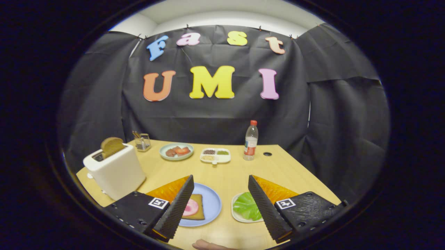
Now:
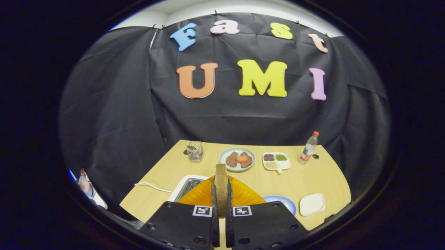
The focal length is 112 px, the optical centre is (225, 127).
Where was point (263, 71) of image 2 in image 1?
[212, 76]
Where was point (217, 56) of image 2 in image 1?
[176, 65]
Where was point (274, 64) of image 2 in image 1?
[222, 68]
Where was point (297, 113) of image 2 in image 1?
[247, 112]
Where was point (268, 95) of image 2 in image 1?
[216, 97]
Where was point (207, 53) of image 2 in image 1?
[170, 62]
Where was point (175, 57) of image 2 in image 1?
[145, 65]
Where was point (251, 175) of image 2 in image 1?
[184, 165]
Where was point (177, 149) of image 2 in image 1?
[133, 143]
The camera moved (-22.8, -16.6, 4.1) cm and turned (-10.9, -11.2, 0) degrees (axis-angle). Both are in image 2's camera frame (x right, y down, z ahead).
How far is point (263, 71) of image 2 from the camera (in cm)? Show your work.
Match in image 1: (212, 76)
Lens distortion: too large to triangulate
Depth by eye ≈ 67.5 cm
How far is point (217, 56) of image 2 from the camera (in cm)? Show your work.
Match in image 1: (176, 65)
Lens distortion: too large to triangulate
Depth by eye ≈ 67.5 cm
